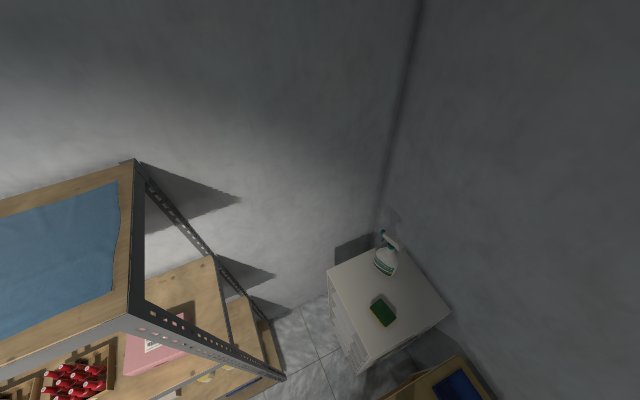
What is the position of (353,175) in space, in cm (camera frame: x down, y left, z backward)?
(-10.4, -14.2, -104.1)

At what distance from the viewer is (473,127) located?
633 millimetres

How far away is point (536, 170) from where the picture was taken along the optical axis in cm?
53.2

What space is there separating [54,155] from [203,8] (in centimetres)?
45.1

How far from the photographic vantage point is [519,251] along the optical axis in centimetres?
63.9

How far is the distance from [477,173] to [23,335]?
96.1 cm

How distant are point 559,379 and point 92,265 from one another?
113.5cm

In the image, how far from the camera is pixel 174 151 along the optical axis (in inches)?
25.28

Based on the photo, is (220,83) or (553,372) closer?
(220,83)

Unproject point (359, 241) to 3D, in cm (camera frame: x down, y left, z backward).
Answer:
(26.1, -24.8, -154.5)

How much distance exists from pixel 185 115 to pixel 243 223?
0.470m

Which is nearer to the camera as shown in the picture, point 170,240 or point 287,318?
point 170,240

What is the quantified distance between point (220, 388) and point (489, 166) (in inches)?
54.45

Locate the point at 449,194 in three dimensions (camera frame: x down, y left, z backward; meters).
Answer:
(-0.018, -0.419, -0.796)

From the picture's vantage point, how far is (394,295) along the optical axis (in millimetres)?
1066

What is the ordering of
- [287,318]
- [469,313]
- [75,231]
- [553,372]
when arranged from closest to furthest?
[75,231], [553,372], [469,313], [287,318]

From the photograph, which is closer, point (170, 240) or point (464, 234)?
point (464, 234)

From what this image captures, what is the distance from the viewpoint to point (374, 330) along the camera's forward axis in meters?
0.984

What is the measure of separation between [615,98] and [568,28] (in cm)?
13.8

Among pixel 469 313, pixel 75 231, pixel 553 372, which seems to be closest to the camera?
pixel 75 231

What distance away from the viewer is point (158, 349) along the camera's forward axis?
29.10 inches

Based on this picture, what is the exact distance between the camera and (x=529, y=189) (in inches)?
22.04

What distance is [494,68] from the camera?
536 millimetres
